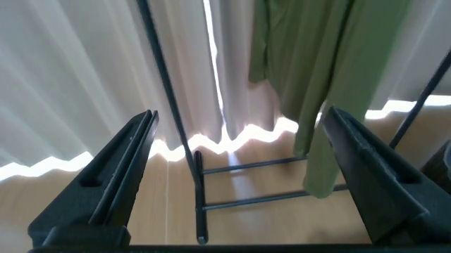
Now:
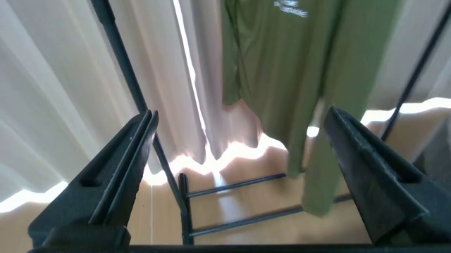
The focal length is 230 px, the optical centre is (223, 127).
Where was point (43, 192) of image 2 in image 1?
[68, 160]
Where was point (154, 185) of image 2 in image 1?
[171, 161]
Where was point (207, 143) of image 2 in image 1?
[224, 123]
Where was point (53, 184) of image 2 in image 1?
[77, 153]
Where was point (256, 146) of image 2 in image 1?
[271, 129]
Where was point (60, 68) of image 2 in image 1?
[89, 41]
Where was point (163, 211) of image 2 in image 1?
[178, 186]
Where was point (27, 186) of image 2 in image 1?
[54, 153]
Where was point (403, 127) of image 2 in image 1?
[427, 119]
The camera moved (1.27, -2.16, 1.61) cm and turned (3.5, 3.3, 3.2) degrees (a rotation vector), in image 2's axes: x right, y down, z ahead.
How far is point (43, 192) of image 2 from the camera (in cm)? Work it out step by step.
Same point in image 1: (68, 160)
Lens distortion: small
Without the rotation = (68, 160) rotated by (-3.5, -3.3, -3.2) degrees = (49, 186)
Parallax in x = 49 − 43 = 6 px, too small to triangulate
Depth by eye ≈ 93.3 cm
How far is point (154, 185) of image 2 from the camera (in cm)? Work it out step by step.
Same point in image 1: (171, 161)
Lens distortion: small
Without the rotation = (171, 161) rotated by (-3.5, -3.3, -3.2) degrees = (159, 179)
Parallax in y = 179 − 185 = -6 px, too small to triangulate
Depth by eye ≈ 98.3 cm
